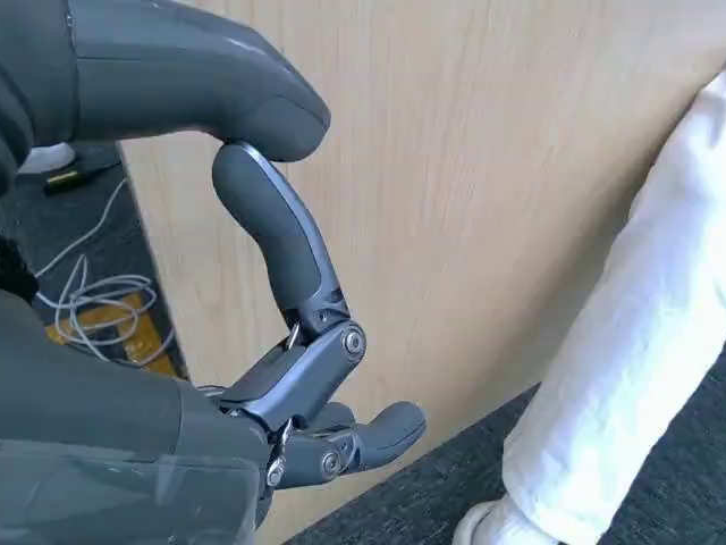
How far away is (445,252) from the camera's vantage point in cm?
41.8

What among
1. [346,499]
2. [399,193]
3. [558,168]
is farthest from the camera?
[346,499]

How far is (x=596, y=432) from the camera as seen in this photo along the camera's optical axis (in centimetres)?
43.1

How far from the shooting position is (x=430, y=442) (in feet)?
2.21

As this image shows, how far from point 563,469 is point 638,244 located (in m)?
0.21

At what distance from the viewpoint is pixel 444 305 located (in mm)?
470

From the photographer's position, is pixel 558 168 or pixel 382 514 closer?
pixel 558 168

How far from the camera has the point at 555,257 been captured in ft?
1.76

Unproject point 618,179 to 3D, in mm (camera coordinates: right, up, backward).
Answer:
(254, 92, -505)

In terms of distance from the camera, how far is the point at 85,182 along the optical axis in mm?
1051

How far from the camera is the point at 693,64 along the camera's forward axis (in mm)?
450

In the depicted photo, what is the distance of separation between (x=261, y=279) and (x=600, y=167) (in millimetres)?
341

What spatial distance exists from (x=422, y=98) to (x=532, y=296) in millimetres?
330

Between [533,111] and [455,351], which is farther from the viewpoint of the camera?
[455,351]

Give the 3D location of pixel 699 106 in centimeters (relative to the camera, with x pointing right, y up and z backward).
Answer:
(30.6, 15.2, -46.5)

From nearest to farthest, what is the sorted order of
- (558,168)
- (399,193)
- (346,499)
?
(399,193), (558,168), (346,499)

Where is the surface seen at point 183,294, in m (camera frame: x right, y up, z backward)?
(-0.106, -0.013, -0.283)

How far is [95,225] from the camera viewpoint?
3.126 ft

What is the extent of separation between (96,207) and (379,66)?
3.007ft

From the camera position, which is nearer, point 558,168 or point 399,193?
point 399,193

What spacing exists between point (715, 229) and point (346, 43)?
0.34 meters

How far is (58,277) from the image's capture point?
0.84 metres

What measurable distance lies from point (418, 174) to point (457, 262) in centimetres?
12.1
